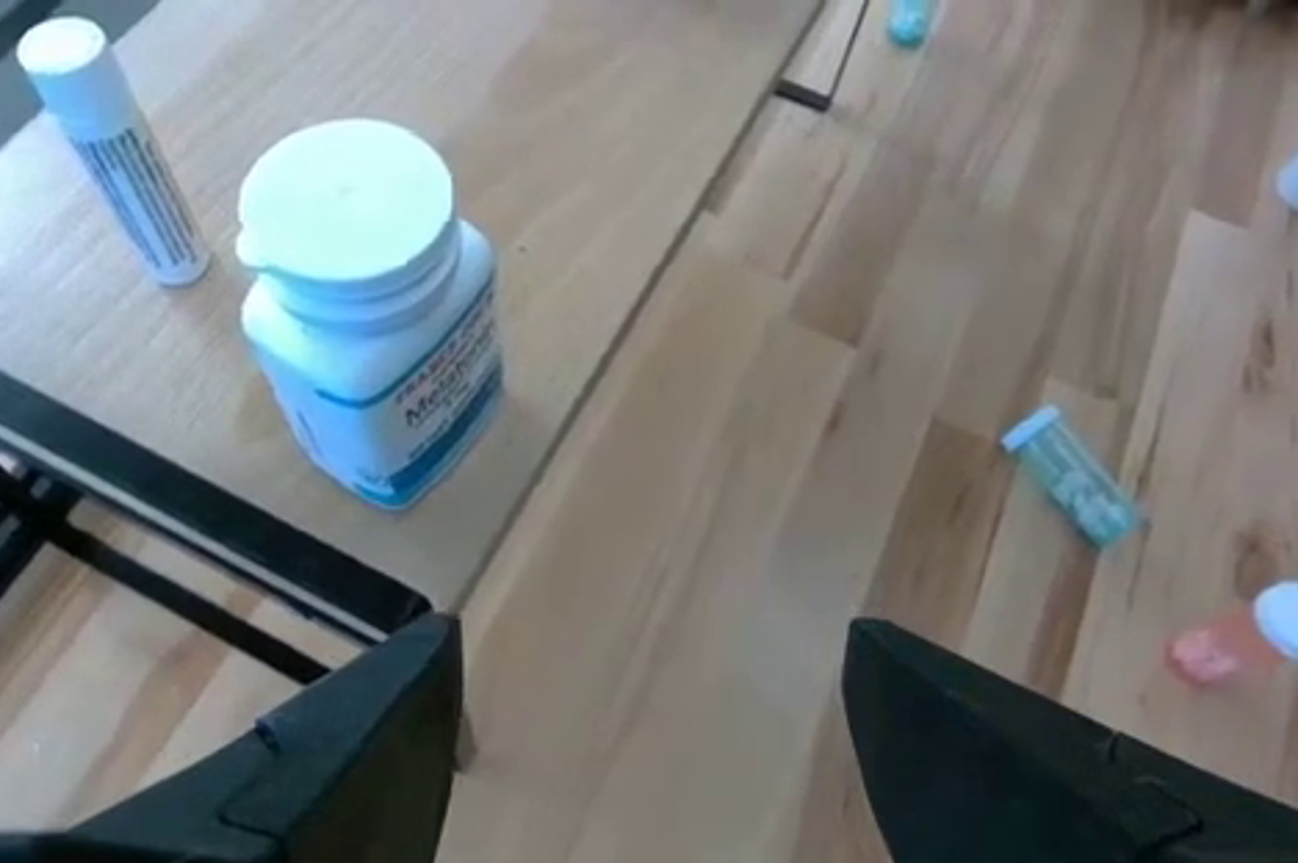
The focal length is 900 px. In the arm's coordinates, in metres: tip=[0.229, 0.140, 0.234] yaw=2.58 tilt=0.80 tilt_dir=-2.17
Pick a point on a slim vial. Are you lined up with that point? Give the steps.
Slim vial: pixel (76, 78)
Going straight down, the gripper lands at: (596, 852)
Gap right in the picture ≈ -0.120 m
Gap up in the picture ≈ 0.136 m
Picture right, in the arm's axes = (cos(yaw), sin(yaw)) = (cos(2.58), sin(2.58)) = (-0.846, 0.533)
Picture up, in the arm's axes = (-sin(yaw), cos(yaw)) = (-0.533, -0.846)
Move = gap right × picture right + gap up × picture up = -0.120 × (-0.846, 0.533) + 0.136 × (-0.533, -0.846) = (0.029, -0.179) m
New position = tip + move = (0.229, 0.140) + (0.029, -0.179) = (0.258, -0.039) m
Distance to move = √(0.029² + (-0.179)²) = 0.181 m
Lined up (within 0.02 m)? 0.181 ≥ 0.02, so no
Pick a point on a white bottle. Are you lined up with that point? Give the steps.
White bottle: pixel (366, 313)
Going straight down, the gripper lands at: (596, 852)
Gap right in the picture ≈ -0.050 m
Gap up in the picture ≈ 0.072 m
Picture right, in the arm's axes = (cos(yaw), sin(yaw)) = (cos(2.58), sin(2.58)) = (-0.846, 0.533)
Picture up, in the arm's axes = (-sin(yaw), cos(yaw)) = (-0.533, -0.846)
Move = gap right × picture right + gap up × picture up = -0.050 × (-0.846, 0.533) + 0.072 × (-0.533, -0.846) = (0.004, -0.088) m
New position = tip + move = (0.229, 0.140) + (0.004, -0.088) = (0.233, 0.052) m
Distance to move = √(0.004² + (-0.088)²) = 0.088 m
Lined up (within 0.02 m)? 0.088 ≥ 0.02, so no
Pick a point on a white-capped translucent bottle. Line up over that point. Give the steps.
White-capped translucent bottle: pixel (1041, 441)
Going straight down, the gripper lands at: (596, 852)
Gap right in the picture ≈ 0.197 m
Gap up in the picture ≈ 0.169 m
Picture right, in the arm's axes = (cos(yaw), sin(yaw)) = (cos(2.58), sin(2.58)) = (-0.846, 0.533)
Picture up, in the arm's axes = (-sin(yaw), cos(yaw)) = (-0.533, -0.846)
Move = gap right × picture right + gap up × picture up = 0.197 × (-0.846, 0.533) + 0.169 × (-0.533, -0.846) = (-0.257, -0.038) m
New position = tip + move = (0.229, 0.140) + (-0.257, -0.038) = (-0.028, 0.102) m
Distance to move = √((-0.257)² + (-0.038)²) = 0.260 m
Lined up already (within 0.02 m)? 0.260 ≥ 0.02, so no
